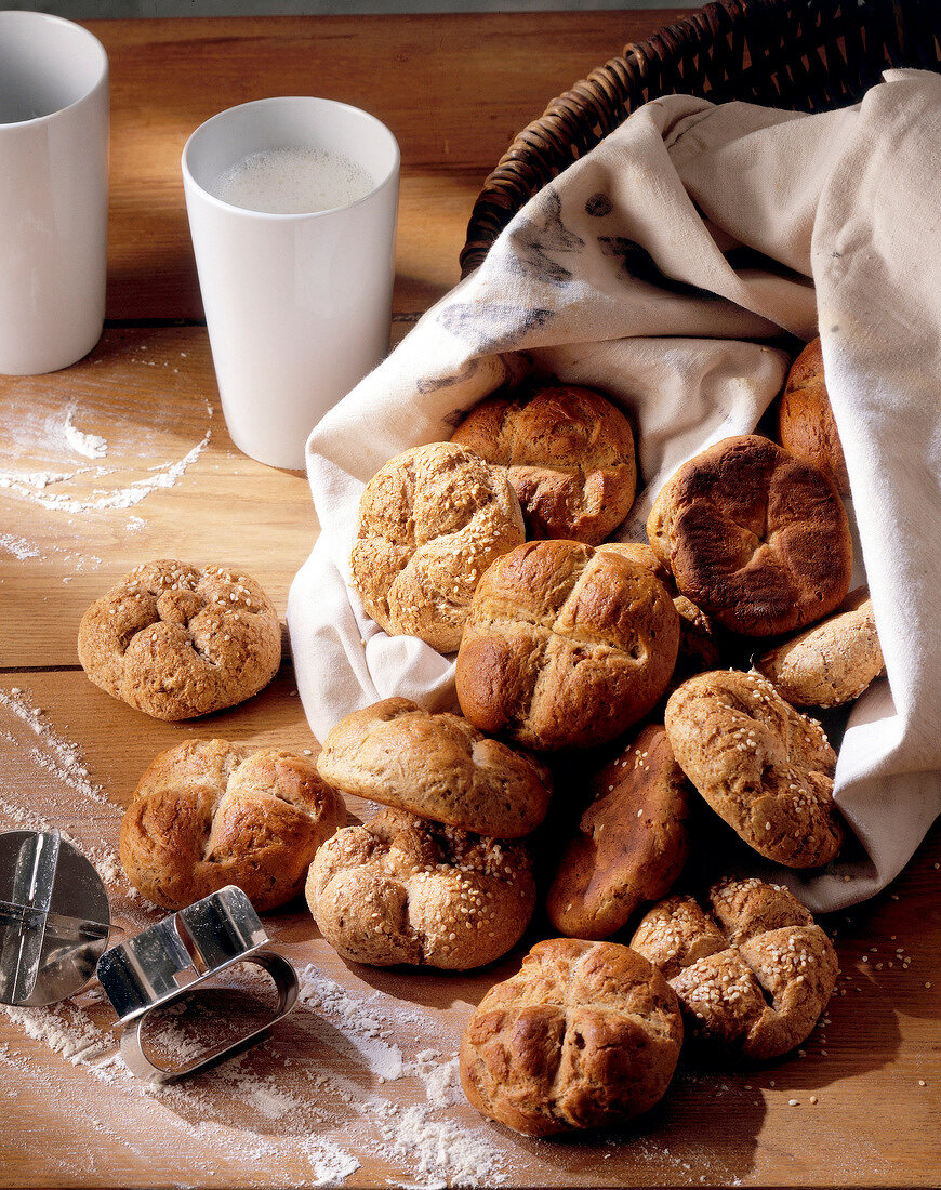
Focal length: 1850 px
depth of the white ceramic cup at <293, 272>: 68cm.
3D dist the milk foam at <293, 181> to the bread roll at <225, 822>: 25cm.
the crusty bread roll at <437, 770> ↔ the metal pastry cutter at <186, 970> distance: 10cm.
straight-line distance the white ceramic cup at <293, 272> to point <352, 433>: 6cm.
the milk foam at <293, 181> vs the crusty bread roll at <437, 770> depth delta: 13cm.
